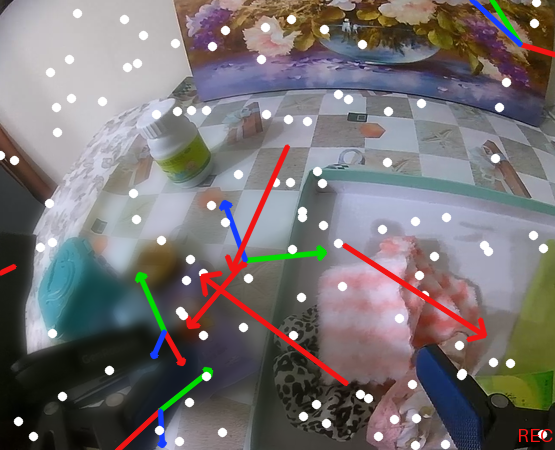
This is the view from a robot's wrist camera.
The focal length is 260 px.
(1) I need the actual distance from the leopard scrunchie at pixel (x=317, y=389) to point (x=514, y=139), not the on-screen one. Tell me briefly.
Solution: Approximately 38.5 centimetres.
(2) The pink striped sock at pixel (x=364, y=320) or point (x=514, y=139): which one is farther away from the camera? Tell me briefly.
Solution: Point (x=514, y=139) sits farther back.
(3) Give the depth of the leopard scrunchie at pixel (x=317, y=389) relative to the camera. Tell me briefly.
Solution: 12.4 centimetres, roughly.
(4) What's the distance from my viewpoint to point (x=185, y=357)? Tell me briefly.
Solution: About 9.0 centimetres.
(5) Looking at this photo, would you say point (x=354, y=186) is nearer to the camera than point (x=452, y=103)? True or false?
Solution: true
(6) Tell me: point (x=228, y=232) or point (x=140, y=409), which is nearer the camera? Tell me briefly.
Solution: Point (x=140, y=409) is nearer.
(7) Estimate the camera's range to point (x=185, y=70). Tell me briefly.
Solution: Around 47.2 centimetres.
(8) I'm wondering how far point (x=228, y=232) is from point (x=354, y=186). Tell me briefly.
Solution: ~12.5 centimetres
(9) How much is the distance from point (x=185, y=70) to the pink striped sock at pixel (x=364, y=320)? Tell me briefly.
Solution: The distance is about 57.4 centimetres.
